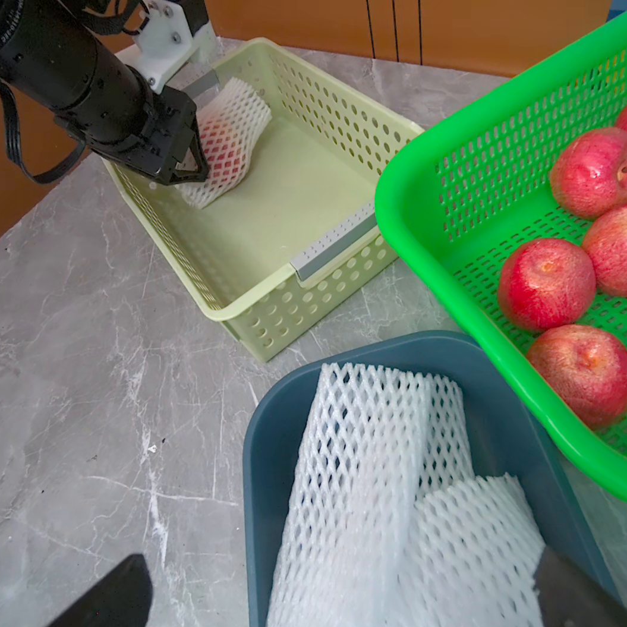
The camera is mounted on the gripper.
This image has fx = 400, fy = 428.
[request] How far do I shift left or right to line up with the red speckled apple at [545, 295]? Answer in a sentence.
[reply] Relative to the jaws, the side-to-side position of the red speckled apple at [545, 295] is 12.9 cm right.
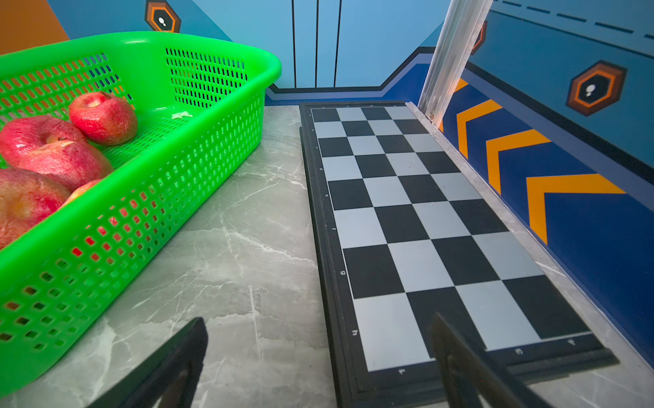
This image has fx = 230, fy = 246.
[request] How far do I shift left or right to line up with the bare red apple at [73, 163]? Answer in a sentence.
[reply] Relative to the jaws, the side-to-side position of the bare red apple at [73, 163] is 21.5 cm left.
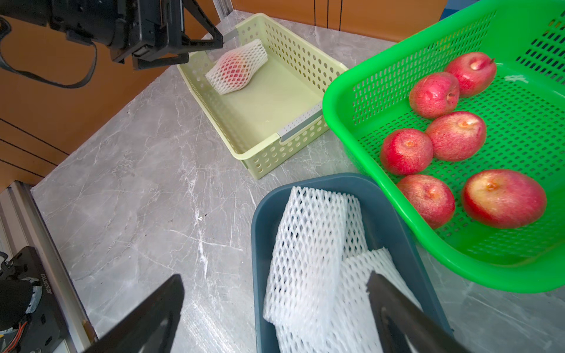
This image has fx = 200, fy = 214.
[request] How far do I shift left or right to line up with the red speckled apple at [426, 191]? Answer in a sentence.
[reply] Relative to the jaws, the side-to-side position of the red speckled apple at [426, 191] is 16.9 cm right.
